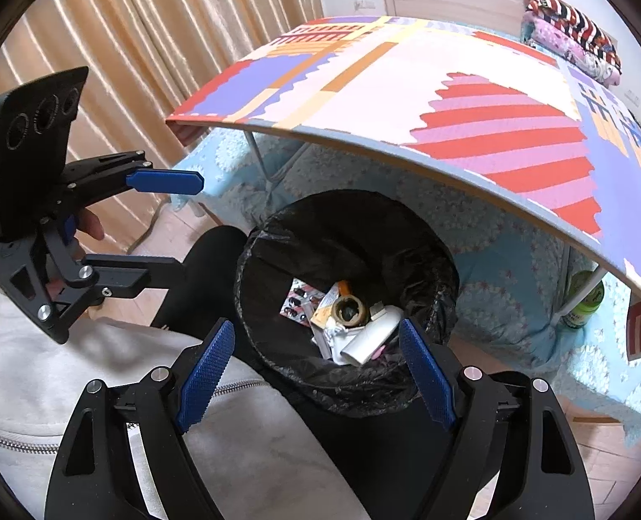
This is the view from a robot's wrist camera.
Can you tell me which is farther away, pixel (344, 192) or pixel (262, 401)? Return JSON.
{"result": "pixel (344, 192)"}

what is distance of pixel (420, 455) to the camera
Give it in millimeters. Return JSON.
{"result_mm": 203}

What's the camera depth reading for pixel (201, 121), in millimeters? Return JSON.
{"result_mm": 292}

Distance of pixel (420, 455) relative to pixel (344, 192), in millimeters? Return JSON.
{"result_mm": 319}

Any idea how far pixel (348, 79) is from pixel (253, 363), in millimeters? Return JSON.
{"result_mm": 355}

